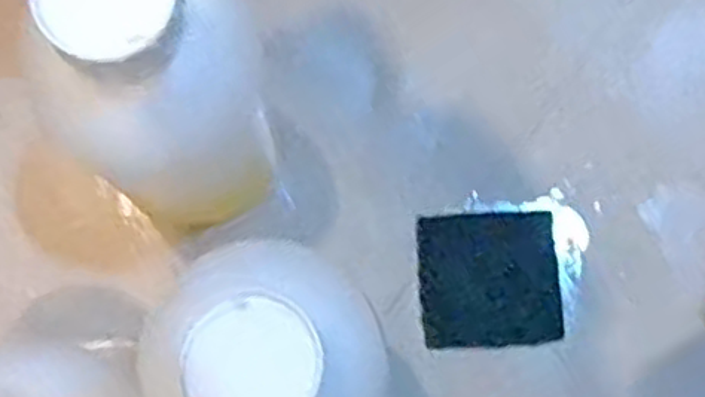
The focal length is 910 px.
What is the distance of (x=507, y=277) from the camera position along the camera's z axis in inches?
20.31

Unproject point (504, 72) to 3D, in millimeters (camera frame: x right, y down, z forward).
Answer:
(90, -75, 540)

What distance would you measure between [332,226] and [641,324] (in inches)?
7.24

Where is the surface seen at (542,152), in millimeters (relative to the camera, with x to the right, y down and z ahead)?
(110, -27, 530)

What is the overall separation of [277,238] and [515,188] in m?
0.140

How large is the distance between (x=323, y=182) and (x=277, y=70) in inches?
2.75

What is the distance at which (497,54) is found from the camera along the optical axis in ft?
1.777

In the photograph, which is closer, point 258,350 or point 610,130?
point 258,350

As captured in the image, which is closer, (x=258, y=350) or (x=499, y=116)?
(x=258, y=350)

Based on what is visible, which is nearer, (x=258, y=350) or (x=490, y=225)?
(x=258, y=350)

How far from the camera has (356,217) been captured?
51.6 cm

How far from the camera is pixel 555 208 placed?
523 mm

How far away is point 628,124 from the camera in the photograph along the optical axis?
53.6 centimetres

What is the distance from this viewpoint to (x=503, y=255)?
1.700ft

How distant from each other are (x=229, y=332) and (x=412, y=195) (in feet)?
0.826

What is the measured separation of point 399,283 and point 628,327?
0.434 feet

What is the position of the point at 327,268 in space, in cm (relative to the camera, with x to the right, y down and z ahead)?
(-1.4, 3.9, 50.9)

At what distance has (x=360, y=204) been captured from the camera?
517 mm

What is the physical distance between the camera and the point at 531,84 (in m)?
0.540

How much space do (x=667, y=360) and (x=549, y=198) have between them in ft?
0.369

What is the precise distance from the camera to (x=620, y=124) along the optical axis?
0.535m
